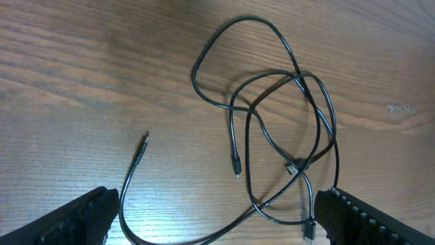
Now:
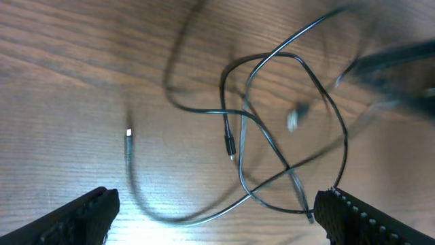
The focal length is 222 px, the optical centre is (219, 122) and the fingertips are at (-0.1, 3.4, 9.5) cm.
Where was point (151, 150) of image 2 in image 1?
[145, 167]
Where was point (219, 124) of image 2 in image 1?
[212, 139]
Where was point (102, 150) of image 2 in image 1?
[96, 168]
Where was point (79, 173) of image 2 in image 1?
[73, 192]
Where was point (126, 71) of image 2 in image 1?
[120, 90]
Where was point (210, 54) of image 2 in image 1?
[201, 71]
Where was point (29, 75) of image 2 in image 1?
[24, 97]
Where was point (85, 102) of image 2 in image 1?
[79, 120]
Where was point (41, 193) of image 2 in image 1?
[34, 213]
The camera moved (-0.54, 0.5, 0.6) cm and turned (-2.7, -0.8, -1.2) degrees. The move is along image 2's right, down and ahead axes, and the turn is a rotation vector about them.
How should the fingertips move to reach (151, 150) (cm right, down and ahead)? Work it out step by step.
Same point in image 1: (145, 167)
Lens distortion: small
With the camera's turn undone = (145, 167) rotated by (2.7, 0.8, 1.2) degrees = (148, 155)
Disparity in y = 155 − 150 = 5 px, too small to triangulate
Depth by eye ≈ 24.3 cm
Right of the camera = (x − centre x) × depth ÷ focal length = (151 − 219) × 24.3 ÷ 222 = -7.4 cm
Down from the camera = (y − centre y) × depth ÷ focal length = (150 − 122) × 24.3 ÷ 222 = 3.1 cm
From the fingertips = (right, down, depth) − fingertips = (-7.4, 3.1, 24.3) − (-0.1, 3.4, 9.5) = (-7.3, -0.3, 14.8) cm
Between the fingers? no
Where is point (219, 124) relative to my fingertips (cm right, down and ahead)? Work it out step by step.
Same point in image 1: (212, 139)
Lens distortion: small
With the camera's turn undone = (212, 139) rotated by (2.7, 0.8, 1.2) degrees = (215, 128)
Disparity in x = 215 − 219 = -4 px, too small to triangulate
Depth by eye ≈ 26.9 cm
Right of the camera = (x − centre x) × depth ÷ focal length = (219 − 219) × 26.9 ÷ 222 = 0.0 cm
Down from the camera = (y − centre y) × depth ÷ focal length = (124 − 122) × 26.9 ÷ 222 = 0.2 cm
From the fingertips = (right, down, depth) − fingertips = (0.0, 0.2, 26.9) − (-0.1, 3.4, 9.5) = (0.1, -3.2, 17.4) cm
Between the fingers? no
